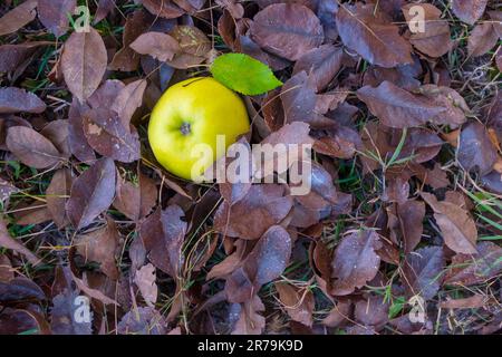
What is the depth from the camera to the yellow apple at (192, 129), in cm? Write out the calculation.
Opposite edges: (227, 87), (159, 163)
True size across the line of sight ≈ 6.9 cm
Apparent size = sqrt((227 - 159)^2 + (163 - 87)^2) = 102 px
Focal length ≈ 1280 px
Depth = focal length * true size / apparent size = 1280 * 6.9 / 102 = 86.6 cm
